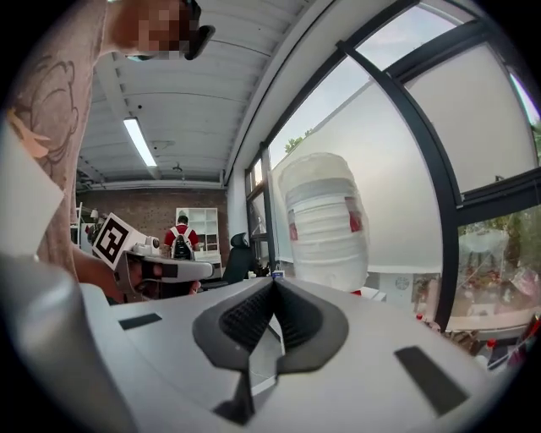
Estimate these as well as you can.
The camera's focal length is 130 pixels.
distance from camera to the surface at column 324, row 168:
34.5 cm
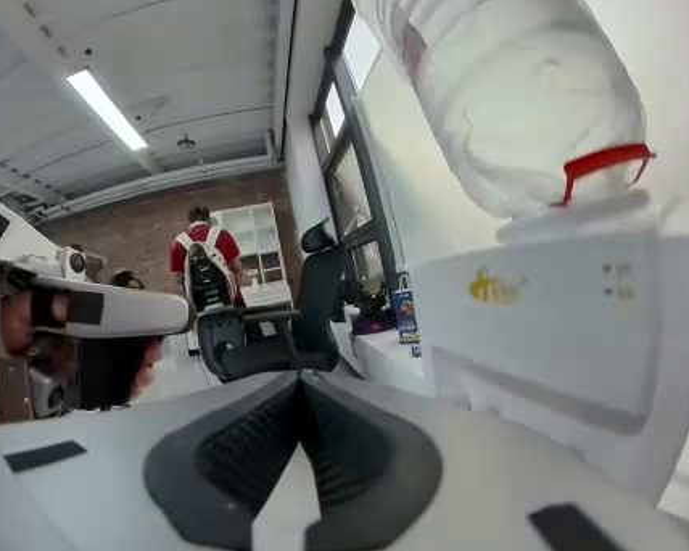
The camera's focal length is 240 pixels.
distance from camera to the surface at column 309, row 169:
239.0 cm
